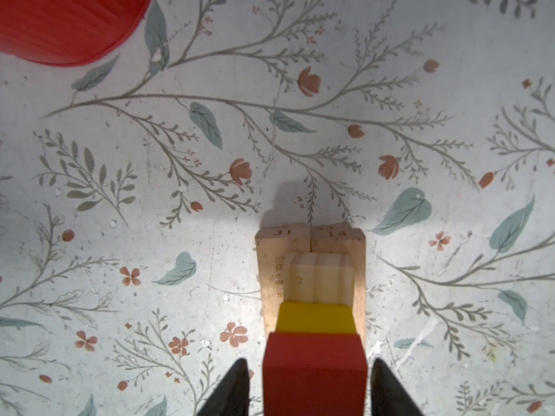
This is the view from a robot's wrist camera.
[request] In which vertical direction, as seen in the image, should the gripper move to get closer to the yellow block at column 305, row 318?
[reply] up
[request] With respect to the yellow block at column 305, row 318, what is the relative position of the red block at column 315, row 366 along the camera's left/right, up/down and forward/back axes? [inches] Use signs: + is right and down and forward.
[reply] 0.1, 0.3, -0.8
